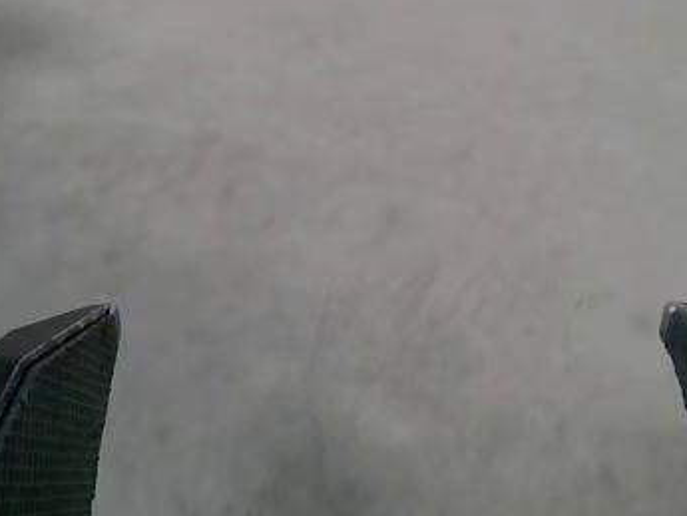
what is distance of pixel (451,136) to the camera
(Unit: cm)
Maybe 22.9 cm.
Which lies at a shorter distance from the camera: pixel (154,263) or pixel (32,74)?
It looks like pixel (154,263) is nearer.
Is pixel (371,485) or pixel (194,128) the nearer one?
Pixel (371,485) is in front.
